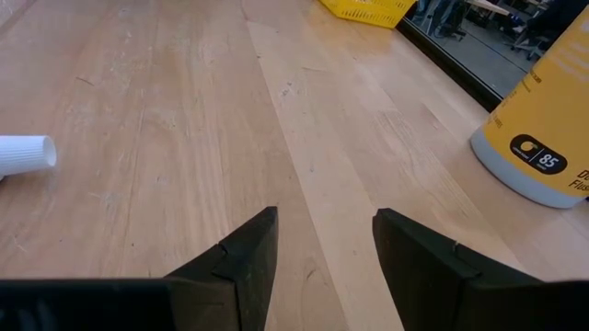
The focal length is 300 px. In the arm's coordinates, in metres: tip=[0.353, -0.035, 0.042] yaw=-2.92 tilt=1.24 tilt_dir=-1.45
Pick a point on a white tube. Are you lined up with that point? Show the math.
White tube: pixel (28, 151)
Going straight down, the gripper lands at: (289, 288)
Gap right in the picture ≈ -0.125 m
Gap up in the picture ≈ 0.032 m
Picture right, in the arm's axes = (cos(yaw), sin(yaw)) = (cos(-2.92), sin(-2.92)) = (-0.976, -0.220)
Picture up, in the arm's axes = (-sin(yaw), cos(yaw)) = (0.220, -0.976)
Move = gap right * picture right + gap up * picture up = -0.125 * (-0.976, -0.220) + 0.032 * (0.220, -0.976) = (0.129, -0.004) m
New position = tip + move = (0.353, -0.035) + (0.129, -0.004) = (0.482, -0.039) m
Length of the move = sqrt(0.129^2 + (-0.004)^2) = 0.129 m
Lined up (within 0.02 m)? 0.129 >= 0.02, so no
